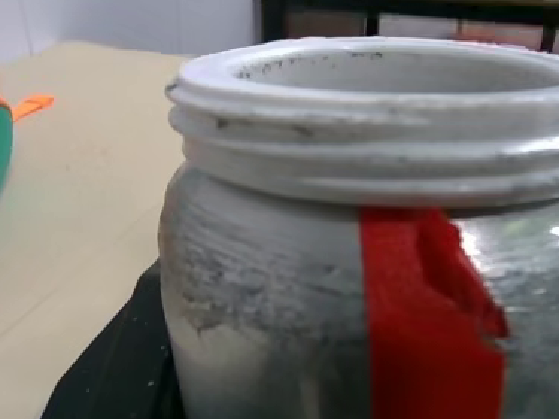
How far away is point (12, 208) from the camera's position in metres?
0.461

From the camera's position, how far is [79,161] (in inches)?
20.99

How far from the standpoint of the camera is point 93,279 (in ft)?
1.234

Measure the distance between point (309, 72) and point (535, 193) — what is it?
0.107 feet

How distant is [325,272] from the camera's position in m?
0.055

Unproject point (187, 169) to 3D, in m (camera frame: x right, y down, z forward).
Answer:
(-0.010, -0.004, 0.064)

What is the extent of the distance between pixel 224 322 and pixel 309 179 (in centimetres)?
1.6

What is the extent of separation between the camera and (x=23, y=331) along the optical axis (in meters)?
0.332

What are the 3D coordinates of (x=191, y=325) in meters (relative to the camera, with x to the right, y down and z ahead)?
(-0.009, 0.012, 0.059)

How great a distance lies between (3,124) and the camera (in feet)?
1.566

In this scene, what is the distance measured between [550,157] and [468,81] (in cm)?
2.3

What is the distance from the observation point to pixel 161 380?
0.064 meters

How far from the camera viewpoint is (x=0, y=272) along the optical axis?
0.385 meters

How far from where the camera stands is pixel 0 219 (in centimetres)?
44.5

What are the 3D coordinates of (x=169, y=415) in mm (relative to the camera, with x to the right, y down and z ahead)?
(-12, 22, 63)

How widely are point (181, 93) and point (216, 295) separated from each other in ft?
0.067
